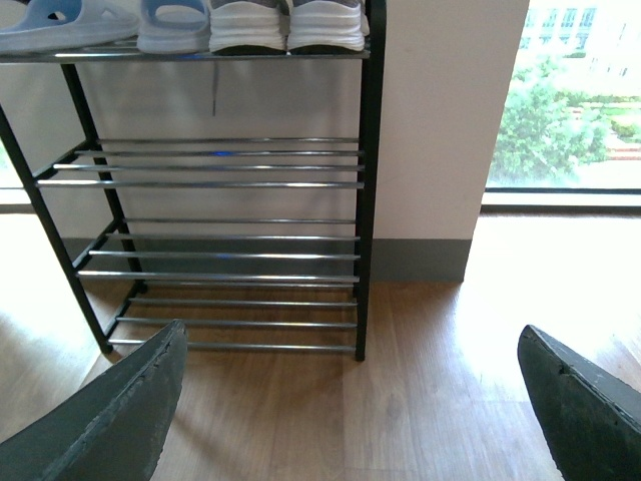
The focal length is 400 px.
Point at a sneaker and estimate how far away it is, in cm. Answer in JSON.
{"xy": [245, 25], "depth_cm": 42.9}
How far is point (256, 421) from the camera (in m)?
0.65
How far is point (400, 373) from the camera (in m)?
0.73
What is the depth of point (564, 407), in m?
0.08
